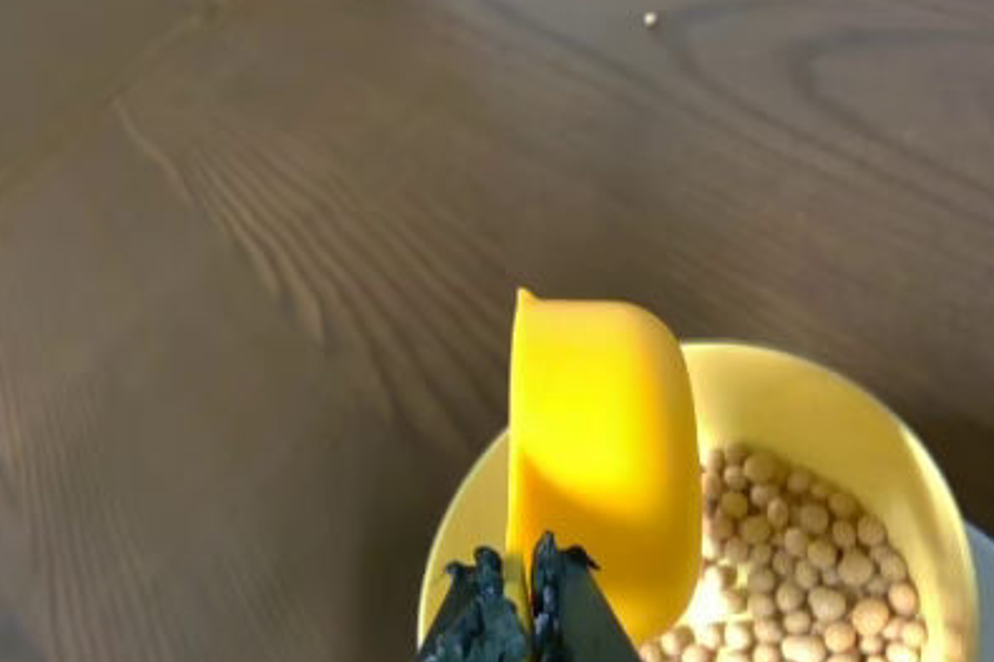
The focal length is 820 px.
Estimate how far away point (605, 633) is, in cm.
7.4
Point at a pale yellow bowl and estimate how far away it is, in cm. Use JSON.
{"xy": [783, 406], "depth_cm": 19.1}
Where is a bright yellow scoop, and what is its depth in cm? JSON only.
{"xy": [602, 414], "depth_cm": 12.3}
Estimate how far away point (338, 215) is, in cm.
46.7
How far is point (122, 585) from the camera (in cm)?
36.8
